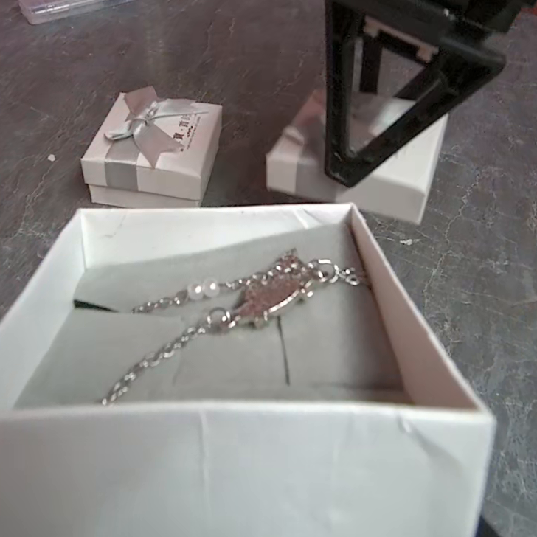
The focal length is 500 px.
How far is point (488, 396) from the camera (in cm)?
23.4
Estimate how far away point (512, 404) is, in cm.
23.1
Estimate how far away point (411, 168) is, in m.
0.242
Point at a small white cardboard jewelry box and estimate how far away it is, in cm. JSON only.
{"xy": [265, 468], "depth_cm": 6.2}
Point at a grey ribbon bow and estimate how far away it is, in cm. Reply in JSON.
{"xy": [147, 105], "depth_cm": 33.3}
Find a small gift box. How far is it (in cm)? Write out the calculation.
Pixel: (147, 161)
Edges: (95, 137), (211, 167)
Size in pixels = sqrt((211 - 95)^2 + (167 - 137)^2) = 120 px
True size ≈ 7.7 cm
Distance = focal length * true size / size in pixels = 500 * 7.7 / 120 = 32.1 cm
